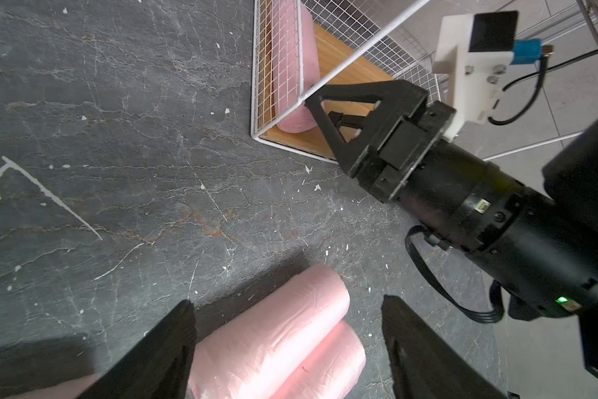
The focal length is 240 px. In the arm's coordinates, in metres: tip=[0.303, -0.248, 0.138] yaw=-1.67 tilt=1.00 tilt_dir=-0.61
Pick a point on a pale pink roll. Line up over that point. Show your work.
Pale pink roll: at (246, 358)
Spot straight below the gripper: (195, 294)
Offset right in the picture ≈ 0.025 m
Offset up in the picture ≈ -0.035 m
Picture right, in the arm's axes = (cos(yaw), sin(yaw)) = (cos(-1.67), sin(-1.67)) = (-0.099, -0.995)
Picture up, in the arm's axes = (-sin(yaw), cos(yaw)) = (0.995, -0.099)
Move = offset right · picture right + offset up · picture up = 0.025 · (-0.099, -0.995) + (-0.035) · (0.995, -0.099) = (-0.037, -0.021) m
New position = tip + move = (0.303, -0.248) + (-0.037, -0.021) = (0.266, -0.269) m
Distance to move = √((-0.037)² + (-0.021)²) = 0.043 m
Lined up before the move (within 0.02 m)? 0.043 ≥ 0.02, so no
